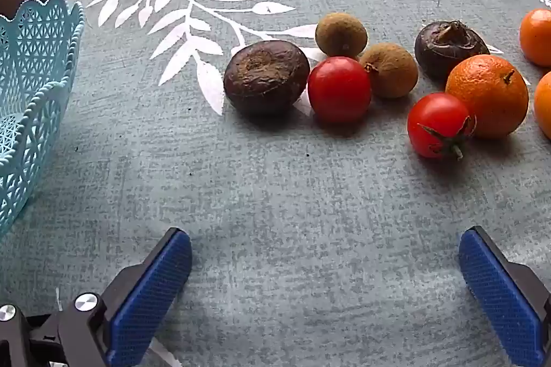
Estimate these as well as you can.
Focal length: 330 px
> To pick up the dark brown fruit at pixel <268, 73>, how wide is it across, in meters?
roughly 0.039 m
